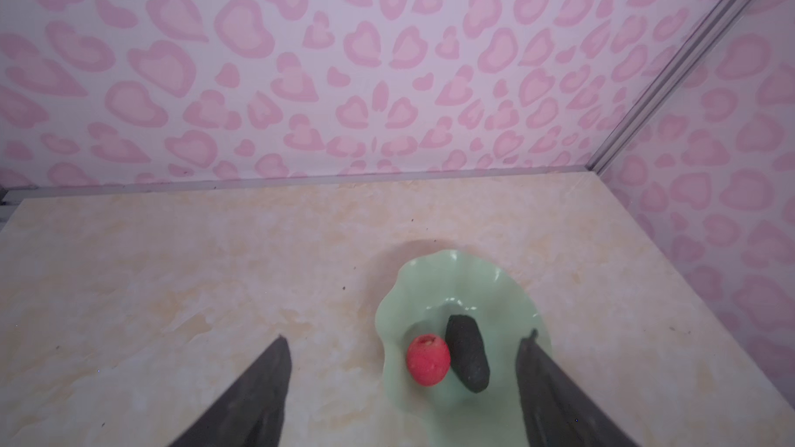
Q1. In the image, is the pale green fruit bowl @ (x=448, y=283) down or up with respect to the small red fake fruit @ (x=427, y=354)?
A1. Up

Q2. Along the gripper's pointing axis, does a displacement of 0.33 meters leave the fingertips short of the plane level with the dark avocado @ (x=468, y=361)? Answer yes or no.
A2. No

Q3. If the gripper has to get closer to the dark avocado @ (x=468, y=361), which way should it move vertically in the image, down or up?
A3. Down

